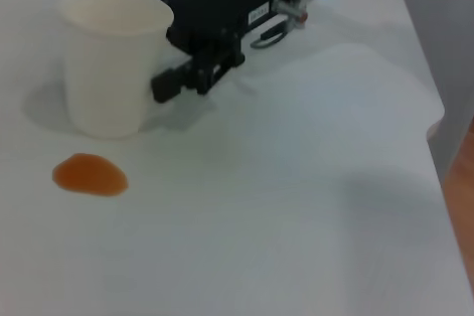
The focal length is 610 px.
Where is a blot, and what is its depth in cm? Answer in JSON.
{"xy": [85, 173], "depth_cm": 37.4}
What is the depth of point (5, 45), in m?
0.491
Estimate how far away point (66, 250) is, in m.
0.319
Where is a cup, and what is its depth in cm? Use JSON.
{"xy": [109, 69], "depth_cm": 37.7}
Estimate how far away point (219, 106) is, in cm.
46.8
